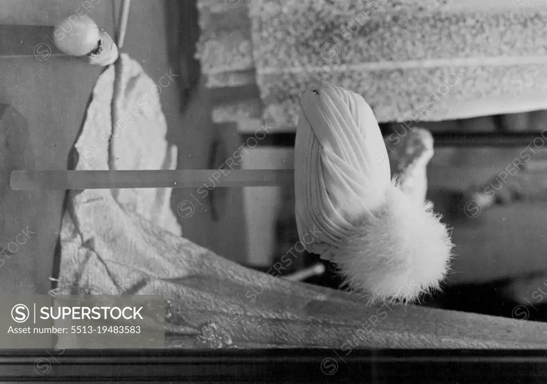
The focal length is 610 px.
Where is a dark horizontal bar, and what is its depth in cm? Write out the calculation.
Location: (147, 178)
Endpoints: (9, 180), (292, 176)
Size in the image = sqrt((292 - 9)^2 + (180 - 176)^2) = 283 px
Real size: about 38.7 cm
Distance from the camera = focal length * real size / size in the image = 610 * 38.7 / 283 = 83.4 cm
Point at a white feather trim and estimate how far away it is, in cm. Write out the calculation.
Location: (397, 250)
Endpoints: (351, 288), (438, 216)
Size in the image = sqrt((438 - 351)^2 + (288 - 216)^2) = 113 px
Real size: about 13.5 cm
Distance from the camera = focal length * real size / size in the image = 610 * 13.5 / 113 = 72.9 cm
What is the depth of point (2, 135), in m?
0.870
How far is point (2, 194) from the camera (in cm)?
86.1
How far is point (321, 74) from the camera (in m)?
0.844
